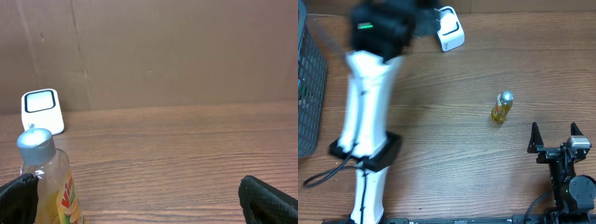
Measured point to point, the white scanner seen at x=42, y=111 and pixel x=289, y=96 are 722 mm apart.
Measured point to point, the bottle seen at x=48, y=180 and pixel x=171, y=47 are 482 mm apart.
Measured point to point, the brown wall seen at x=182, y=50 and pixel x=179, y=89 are 115 mm apart.
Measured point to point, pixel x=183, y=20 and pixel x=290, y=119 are 382 mm apart.
